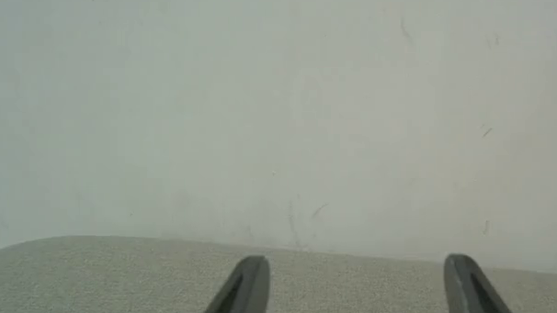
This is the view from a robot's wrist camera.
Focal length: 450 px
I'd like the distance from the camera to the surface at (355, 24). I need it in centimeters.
about 52.5 centimeters
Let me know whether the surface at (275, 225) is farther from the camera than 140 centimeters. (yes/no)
no
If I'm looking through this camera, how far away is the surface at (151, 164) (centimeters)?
about 64.5 centimeters
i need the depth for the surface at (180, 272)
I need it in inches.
about 17.1 inches
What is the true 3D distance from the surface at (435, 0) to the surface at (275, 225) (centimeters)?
about 35.4 centimeters
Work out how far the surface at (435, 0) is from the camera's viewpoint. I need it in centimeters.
about 49.7 centimeters
